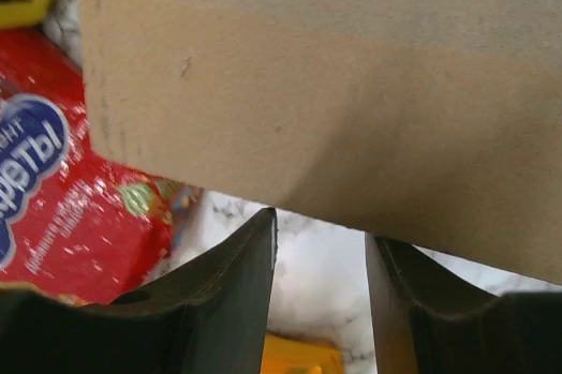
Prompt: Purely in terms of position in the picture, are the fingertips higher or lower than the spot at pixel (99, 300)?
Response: higher

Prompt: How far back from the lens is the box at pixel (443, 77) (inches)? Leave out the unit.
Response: 4.0

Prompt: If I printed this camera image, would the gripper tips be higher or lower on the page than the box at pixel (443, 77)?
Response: lower

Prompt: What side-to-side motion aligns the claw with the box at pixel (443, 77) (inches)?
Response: 1.3 to the right

